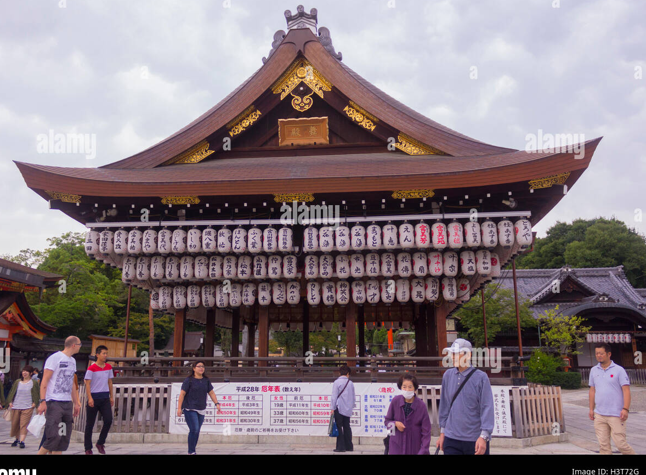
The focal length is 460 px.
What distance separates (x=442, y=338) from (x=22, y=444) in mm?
10404

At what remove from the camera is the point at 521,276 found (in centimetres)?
4124

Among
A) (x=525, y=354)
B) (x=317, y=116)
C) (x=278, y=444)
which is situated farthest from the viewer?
(x=525, y=354)

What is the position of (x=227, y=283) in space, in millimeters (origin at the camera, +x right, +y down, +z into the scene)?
(-2593, 1252, 12460)

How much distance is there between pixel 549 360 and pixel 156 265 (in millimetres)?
16986

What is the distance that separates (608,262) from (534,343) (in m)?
28.8

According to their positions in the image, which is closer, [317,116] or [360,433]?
[360,433]

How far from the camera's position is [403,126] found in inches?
528

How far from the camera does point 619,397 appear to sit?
24.8 ft

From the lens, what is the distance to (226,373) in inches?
438

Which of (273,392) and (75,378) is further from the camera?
(273,392)

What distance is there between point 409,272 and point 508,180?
322 cm

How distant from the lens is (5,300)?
2106 cm

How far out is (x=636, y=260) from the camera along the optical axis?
180ft

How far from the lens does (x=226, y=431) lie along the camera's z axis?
10623 mm

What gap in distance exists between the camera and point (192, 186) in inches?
459

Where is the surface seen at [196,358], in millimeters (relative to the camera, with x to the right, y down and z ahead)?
(-2962, 2842, 10748)

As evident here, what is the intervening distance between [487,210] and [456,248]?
1362 mm

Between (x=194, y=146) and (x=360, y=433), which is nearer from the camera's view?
(x=360, y=433)

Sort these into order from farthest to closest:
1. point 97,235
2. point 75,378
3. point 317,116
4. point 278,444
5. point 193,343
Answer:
point 193,343 → point 317,116 → point 97,235 → point 278,444 → point 75,378

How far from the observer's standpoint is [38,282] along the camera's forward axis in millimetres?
21511

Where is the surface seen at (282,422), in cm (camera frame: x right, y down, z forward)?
(-93, 425, 1059)
